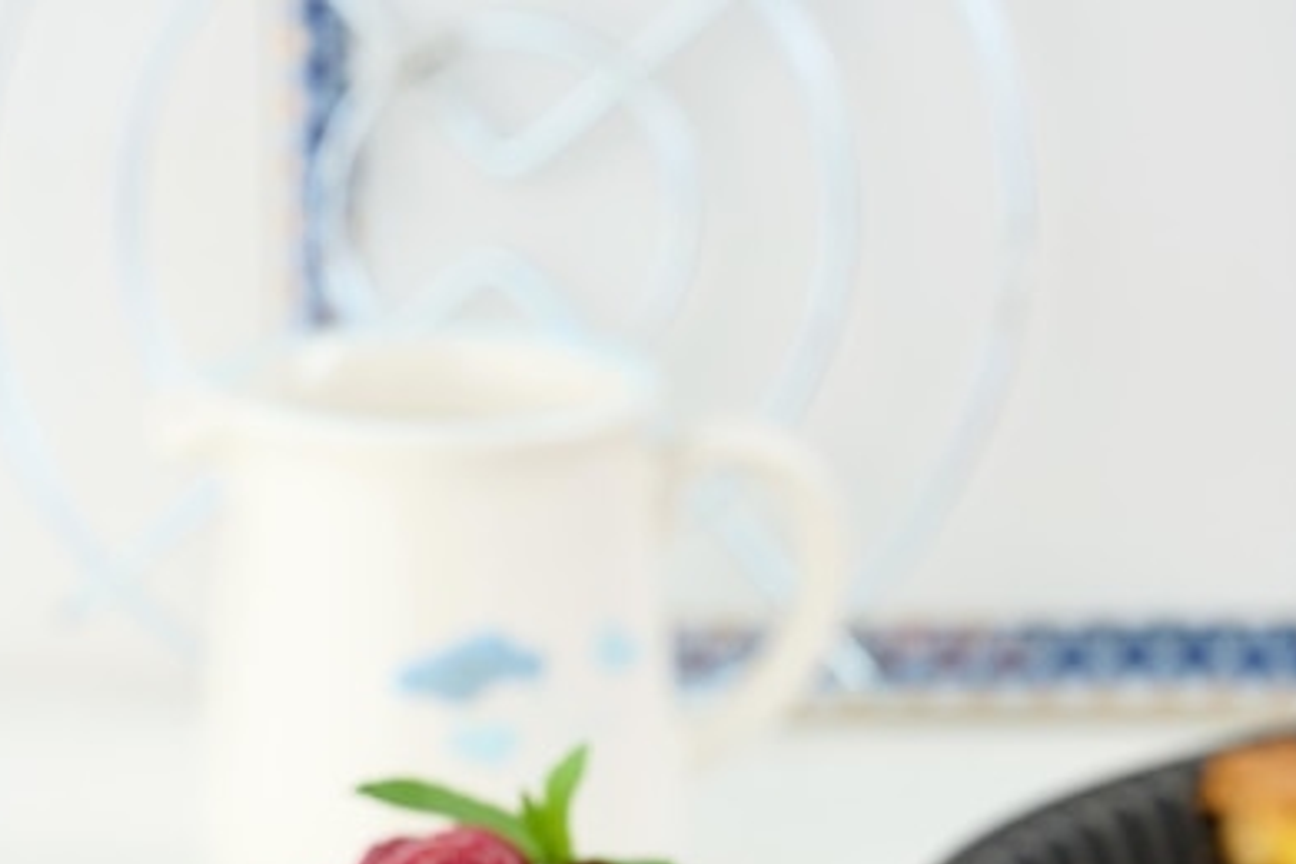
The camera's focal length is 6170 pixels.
Is the white ceramic pitcher out past 150 cm from the camera?
=> no
Is the point at (739,260) out past 200 cm from the camera?
=> no
Is the point at (131,54) out past 200 cm from the camera?
=> no
Is the point at (1081,91) out past 70 cm from the camera?
=> yes
Is the point at (88,709) out past 100 cm from the camera?
=> yes
What's the distance between the point at (88,709) and the white ceramic pitcher near (470,593)? [centimeters] A rough figure will do. Number only.
=> 33
